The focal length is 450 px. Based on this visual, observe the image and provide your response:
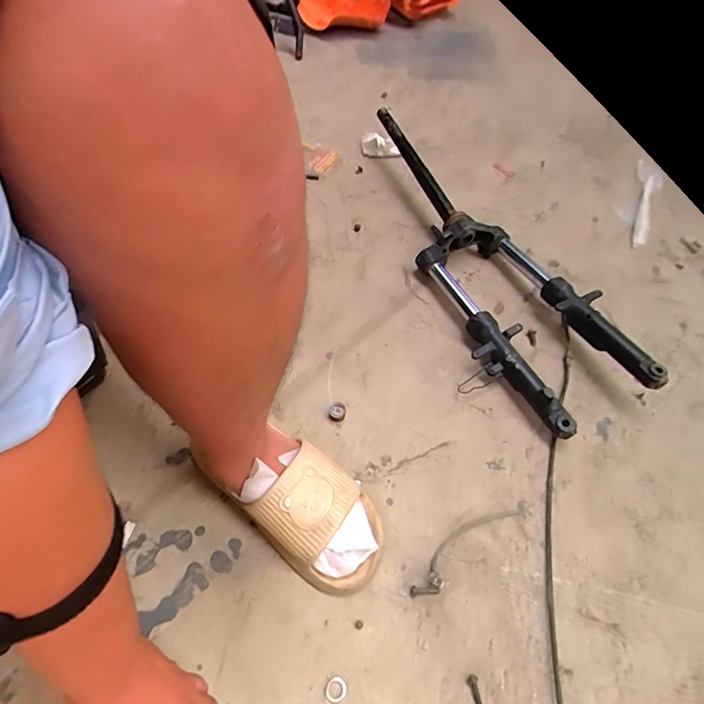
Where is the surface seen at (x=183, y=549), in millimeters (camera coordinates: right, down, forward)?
(-203, 238, 543)

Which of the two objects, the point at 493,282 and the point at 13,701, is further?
the point at 493,282

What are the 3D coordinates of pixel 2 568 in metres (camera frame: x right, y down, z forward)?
(-0.169, 0.105, 0.218)

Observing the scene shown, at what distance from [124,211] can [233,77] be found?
0.061 m

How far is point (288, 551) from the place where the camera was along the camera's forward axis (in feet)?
1.696

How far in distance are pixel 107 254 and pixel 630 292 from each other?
0.843m

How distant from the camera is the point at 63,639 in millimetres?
277

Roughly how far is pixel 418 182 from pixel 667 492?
0.622 metres

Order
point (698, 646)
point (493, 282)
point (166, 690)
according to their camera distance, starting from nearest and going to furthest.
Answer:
point (166, 690)
point (698, 646)
point (493, 282)

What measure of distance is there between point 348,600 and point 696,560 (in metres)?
0.432

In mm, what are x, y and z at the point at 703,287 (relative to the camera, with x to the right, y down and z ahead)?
(635, -116, 815)

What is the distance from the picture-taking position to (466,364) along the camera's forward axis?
69.1 cm

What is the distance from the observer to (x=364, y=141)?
96.0 centimetres

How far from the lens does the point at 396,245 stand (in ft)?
2.720

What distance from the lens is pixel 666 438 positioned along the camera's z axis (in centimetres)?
64.7

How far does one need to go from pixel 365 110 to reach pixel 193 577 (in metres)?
0.912

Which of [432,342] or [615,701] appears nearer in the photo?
[615,701]

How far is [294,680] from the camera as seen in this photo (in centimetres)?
47.9

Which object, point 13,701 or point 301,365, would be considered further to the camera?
point 301,365

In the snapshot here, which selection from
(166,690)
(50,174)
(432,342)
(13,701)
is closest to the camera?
(50,174)

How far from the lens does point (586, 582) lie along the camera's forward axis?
0.542 meters

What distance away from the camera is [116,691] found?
29.8 cm

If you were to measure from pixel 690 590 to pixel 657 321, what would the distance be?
42.6 cm
